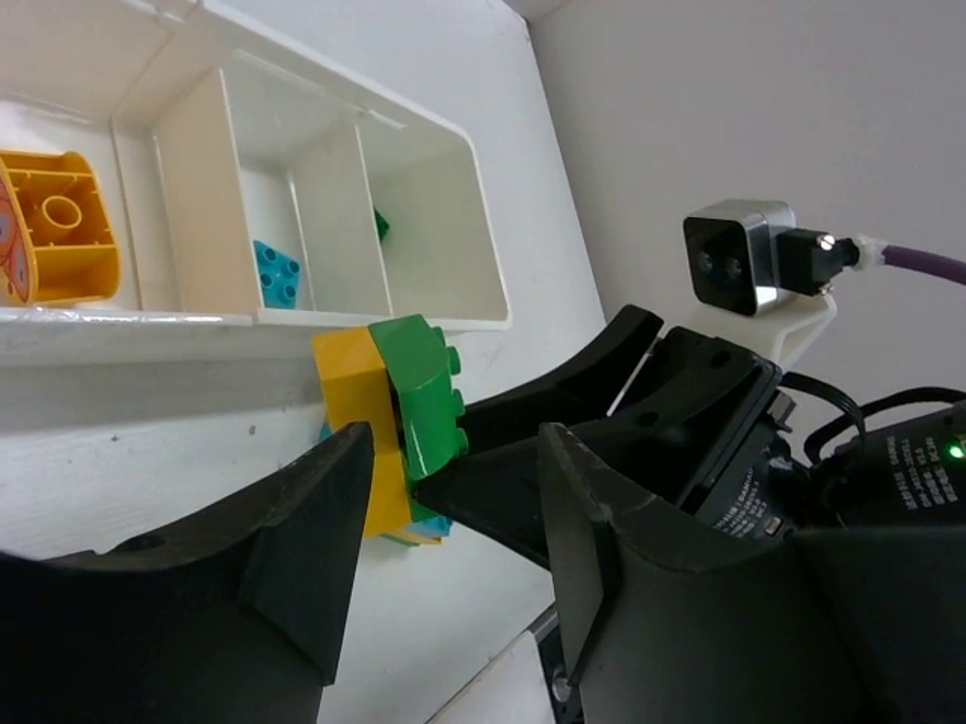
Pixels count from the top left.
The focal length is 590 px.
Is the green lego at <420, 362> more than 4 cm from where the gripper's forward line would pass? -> Nope
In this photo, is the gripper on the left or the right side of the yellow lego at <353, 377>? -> right
